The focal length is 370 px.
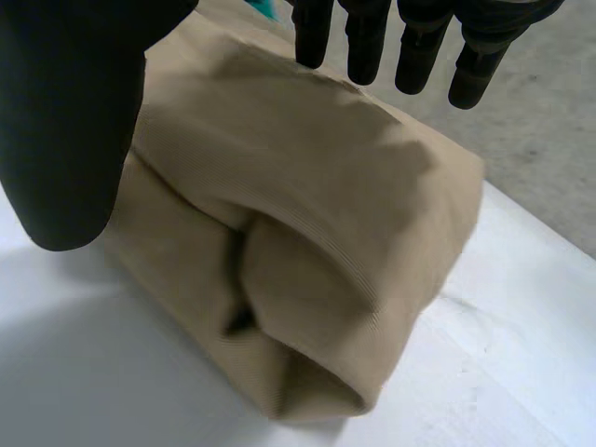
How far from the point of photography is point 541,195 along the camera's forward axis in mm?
601

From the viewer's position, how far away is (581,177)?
1.865 feet

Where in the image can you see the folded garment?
[298,233]

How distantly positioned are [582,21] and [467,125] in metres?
0.20

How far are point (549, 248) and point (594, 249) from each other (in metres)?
0.19

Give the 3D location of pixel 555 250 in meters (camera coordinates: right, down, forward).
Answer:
(0.331, 0.039, 0.462)

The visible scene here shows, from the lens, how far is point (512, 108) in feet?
1.98

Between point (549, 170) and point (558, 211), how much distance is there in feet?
0.22

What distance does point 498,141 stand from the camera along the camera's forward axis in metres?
0.62

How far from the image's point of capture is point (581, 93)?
1.806 feet

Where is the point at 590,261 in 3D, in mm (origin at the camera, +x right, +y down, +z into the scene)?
(446, 61, 547)

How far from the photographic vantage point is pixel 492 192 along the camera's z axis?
57.7 cm

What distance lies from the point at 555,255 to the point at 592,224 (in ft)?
0.67

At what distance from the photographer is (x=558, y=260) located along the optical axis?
16.74 inches

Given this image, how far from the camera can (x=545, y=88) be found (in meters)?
0.57

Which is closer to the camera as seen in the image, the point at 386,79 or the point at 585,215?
the point at 585,215
